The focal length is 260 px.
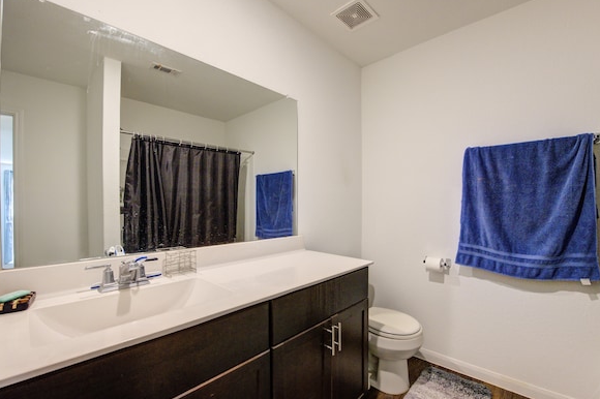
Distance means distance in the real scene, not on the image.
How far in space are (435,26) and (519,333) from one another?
7.15 feet

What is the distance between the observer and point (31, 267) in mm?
963

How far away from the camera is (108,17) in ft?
3.72

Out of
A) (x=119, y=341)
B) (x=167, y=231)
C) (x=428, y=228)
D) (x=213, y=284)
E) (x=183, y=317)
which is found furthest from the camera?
(x=428, y=228)

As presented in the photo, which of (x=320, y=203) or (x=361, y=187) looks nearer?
(x=320, y=203)

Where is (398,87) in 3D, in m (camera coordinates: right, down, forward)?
(0.85, -0.95, 2.20)

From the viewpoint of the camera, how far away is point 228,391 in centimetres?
84

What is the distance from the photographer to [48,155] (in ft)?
3.37

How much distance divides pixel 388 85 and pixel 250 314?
2172 millimetres

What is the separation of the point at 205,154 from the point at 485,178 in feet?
5.89

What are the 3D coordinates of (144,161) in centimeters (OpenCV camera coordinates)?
(-72, -17, 125)

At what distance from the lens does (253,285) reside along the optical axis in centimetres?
106

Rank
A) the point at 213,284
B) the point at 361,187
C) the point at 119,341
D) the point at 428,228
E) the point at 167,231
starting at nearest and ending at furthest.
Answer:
1. the point at 119,341
2. the point at 213,284
3. the point at 167,231
4. the point at 428,228
5. the point at 361,187

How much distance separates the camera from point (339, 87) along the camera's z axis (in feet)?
7.28

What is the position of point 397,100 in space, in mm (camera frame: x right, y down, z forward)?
(840, -841, 2200)

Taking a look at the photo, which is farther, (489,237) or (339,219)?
(339,219)

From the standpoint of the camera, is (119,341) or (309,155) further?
(309,155)

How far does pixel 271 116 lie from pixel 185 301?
1.21 metres

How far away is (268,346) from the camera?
97 cm

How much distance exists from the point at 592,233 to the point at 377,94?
1755 millimetres

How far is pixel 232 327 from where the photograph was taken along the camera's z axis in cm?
86

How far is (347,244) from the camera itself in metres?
2.22

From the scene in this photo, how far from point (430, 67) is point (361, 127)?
709 mm
